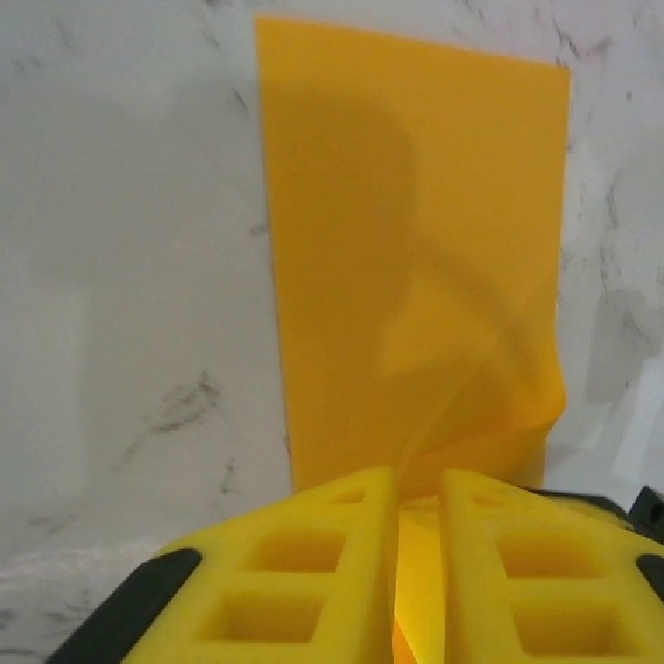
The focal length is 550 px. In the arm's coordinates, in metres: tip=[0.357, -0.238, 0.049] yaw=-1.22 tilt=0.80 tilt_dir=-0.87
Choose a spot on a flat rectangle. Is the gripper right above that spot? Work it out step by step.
Flat rectangle: pixel (416, 230)
Where the gripper would land: (302, 426)
Gap right in the picture ~ 0.033 m
Gap up in the picture ~ 0.041 m
Picture right, in the arm's axes = (cos(yaw), sin(yaw)) = (cos(-1.22), sin(-1.22)) = (0.344, -0.939)
Picture up, in the arm's axes = (-sin(yaw), cos(yaw)) = (0.939, 0.344)
Move = gap right * picture right + gap up * picture up = 0.033 * (0.344, -0.939) + 0.041 * (0.939, 0.344) = (0.050, -0.017) m
Goal = tip + move = (0.357, -0.238) + (0.050, -0.017) = (0.407, -0.255) m
Distance to move = sqrt(0.050**2 + (-0.017)**2) = 0.053 m
Lined up (within 0.02 m)? 0.053 >= 0.02, so no
